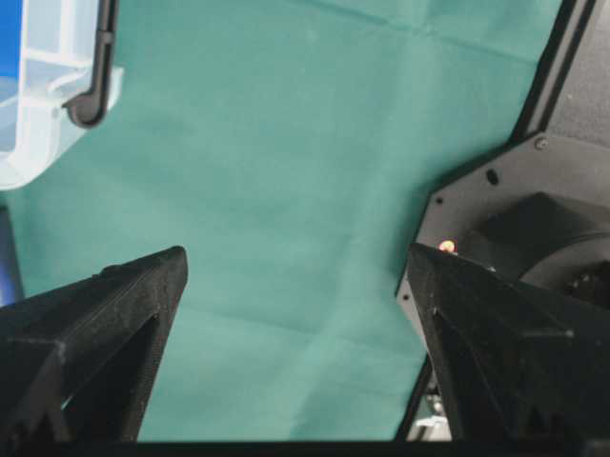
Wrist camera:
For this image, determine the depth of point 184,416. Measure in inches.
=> 20.2 in
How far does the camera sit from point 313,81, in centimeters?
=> 41.4 cm
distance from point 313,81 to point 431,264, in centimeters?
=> 29.7 cm
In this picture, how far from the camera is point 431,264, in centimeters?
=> 14.0 cm
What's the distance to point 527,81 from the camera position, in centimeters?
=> 42.5 cm
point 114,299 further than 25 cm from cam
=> no
